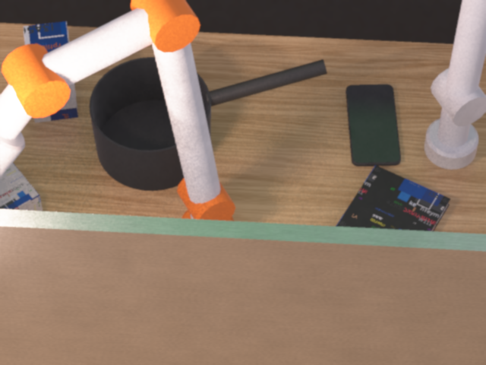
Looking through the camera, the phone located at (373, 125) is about 217 centimetres away.
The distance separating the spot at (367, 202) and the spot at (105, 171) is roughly 38 centimetres.
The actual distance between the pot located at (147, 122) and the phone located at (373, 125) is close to 33 centimetres.
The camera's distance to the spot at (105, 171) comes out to 213 centimetres.
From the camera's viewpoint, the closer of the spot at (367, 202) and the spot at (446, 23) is the spot at (367, 202).
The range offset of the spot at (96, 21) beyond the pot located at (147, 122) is 60 centimetres.
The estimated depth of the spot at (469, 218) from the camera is 208 centimetres.
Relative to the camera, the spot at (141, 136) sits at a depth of 216 centimetres.
